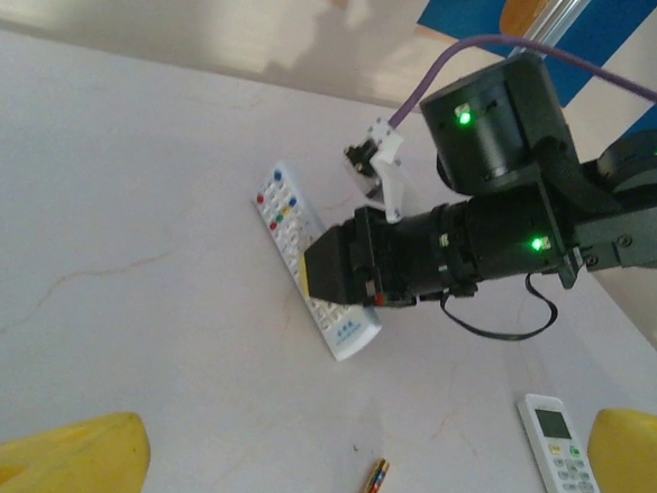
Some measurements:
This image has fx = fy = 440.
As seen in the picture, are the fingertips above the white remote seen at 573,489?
Yes
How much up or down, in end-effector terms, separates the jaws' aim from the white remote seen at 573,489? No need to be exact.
Down 26 centimeters
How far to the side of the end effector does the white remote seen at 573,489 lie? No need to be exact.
Right 18 centimeters
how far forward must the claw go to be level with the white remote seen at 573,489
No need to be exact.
18 centimeters
